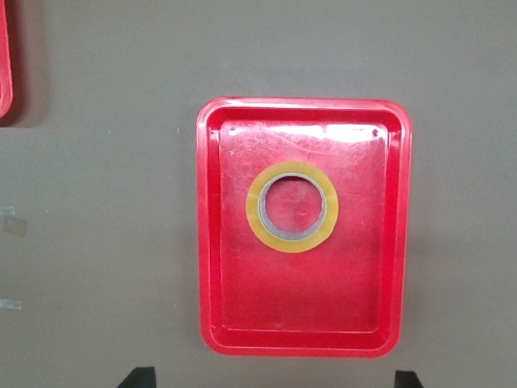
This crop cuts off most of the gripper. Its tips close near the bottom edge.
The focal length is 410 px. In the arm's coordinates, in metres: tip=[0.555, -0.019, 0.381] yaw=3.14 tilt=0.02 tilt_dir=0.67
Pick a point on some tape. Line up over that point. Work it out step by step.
Tape: at (287, 241)
Spot straight below the gripper: (297, 247)
Offset right in the picture ~ -0.012 m
Offset up in the picture ~ 0.007 m
Picture right, in the arm's axes = (cos(yaw), sin(yaw)) = (cos(3.14), sin(3.14)) = (-1.000, 0.002)
Picture up, in the arm's axes = (-sin(yaw), cos(yaw)) = (-0.002, -1.000)
Move = offset right * picture right + offset up * picture up = -0.012 * (-1.000, 0.002) + 0.007 * (-0.002, -1.000) = (0.012, -0.007) m
New position = tip + move = (0.555, -0.019) + (0.012, -0.007) = (0.567, -0.026) m
Length of the move = sqrt(0.012**2 + (-0.007)**2) = 0.014 m
Lined up before moving (within 0.02 m)? 0.014 < 0.02, so yes
